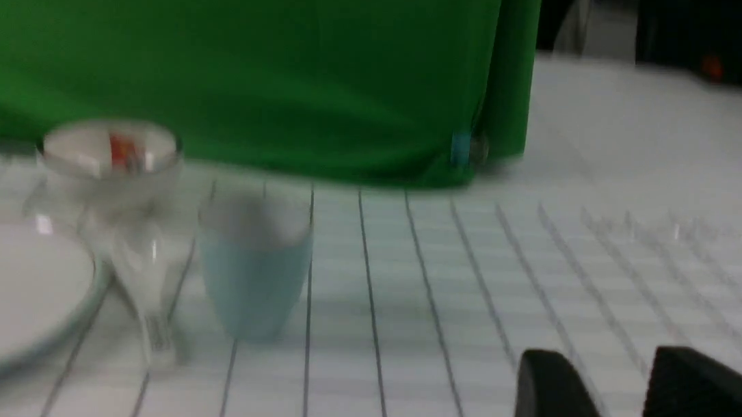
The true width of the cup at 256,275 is 6.7 cm.
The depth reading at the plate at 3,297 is 41.3 cm.
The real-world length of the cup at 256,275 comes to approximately 10.1 cm.
